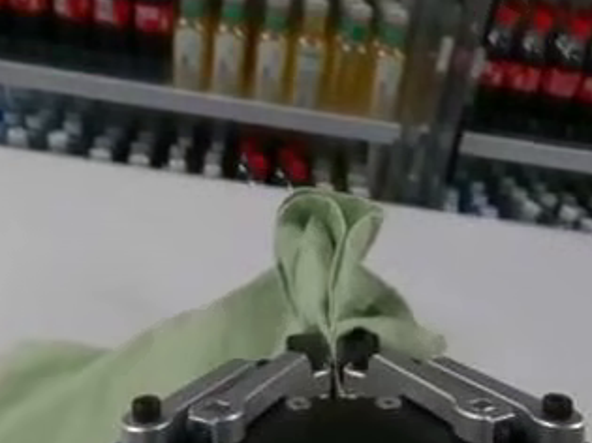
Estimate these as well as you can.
Along the camera's viewing axis, the point at (x=344, y=47) is 110 centimeters out.
The distance separating the point at (x=525, y=338) and the point at (x=438, y=102) is roughly 61 centimeters.
From where the picture was taken, the point at (x=525, y=338) is about 48 centimeters away.
